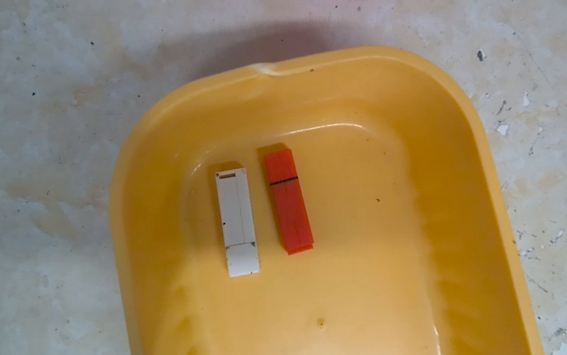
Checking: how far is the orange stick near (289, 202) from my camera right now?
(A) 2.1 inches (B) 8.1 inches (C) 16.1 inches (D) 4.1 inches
B
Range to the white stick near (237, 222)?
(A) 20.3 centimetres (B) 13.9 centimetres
A
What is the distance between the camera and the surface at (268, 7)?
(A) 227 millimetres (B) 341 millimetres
A
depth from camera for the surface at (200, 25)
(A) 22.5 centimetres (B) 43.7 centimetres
A
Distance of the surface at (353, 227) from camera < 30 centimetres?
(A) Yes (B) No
A
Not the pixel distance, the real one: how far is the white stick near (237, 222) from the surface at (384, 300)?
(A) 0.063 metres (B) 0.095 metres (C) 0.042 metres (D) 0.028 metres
B
